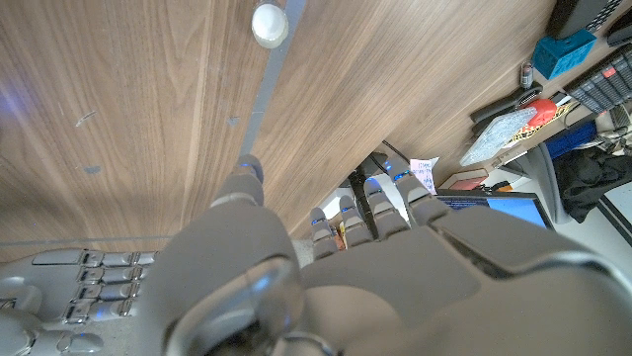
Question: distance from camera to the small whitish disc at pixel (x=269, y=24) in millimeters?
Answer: 231

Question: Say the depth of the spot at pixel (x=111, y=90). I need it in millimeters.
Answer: 254

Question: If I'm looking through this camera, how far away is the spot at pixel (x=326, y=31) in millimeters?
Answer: 259

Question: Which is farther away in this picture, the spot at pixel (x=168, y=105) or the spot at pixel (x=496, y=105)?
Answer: spot at pixel (x=496, y=105)

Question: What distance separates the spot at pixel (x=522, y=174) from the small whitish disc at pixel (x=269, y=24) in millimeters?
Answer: 1719

